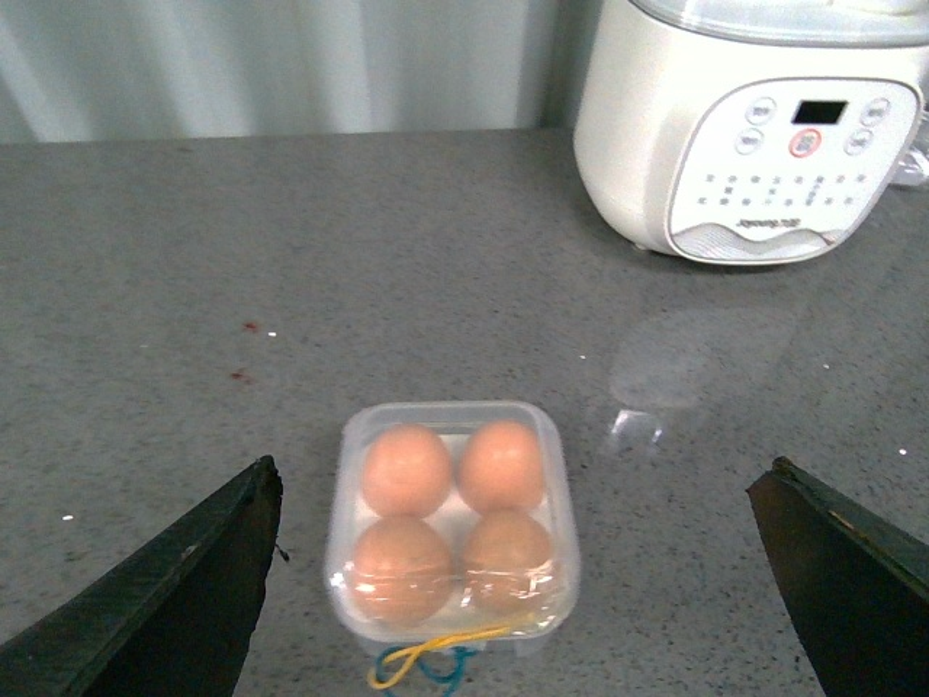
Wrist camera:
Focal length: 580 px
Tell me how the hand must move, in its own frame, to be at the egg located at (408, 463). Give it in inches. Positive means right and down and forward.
[-1.2, 3.6, 4.4]
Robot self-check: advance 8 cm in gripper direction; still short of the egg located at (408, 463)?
yes
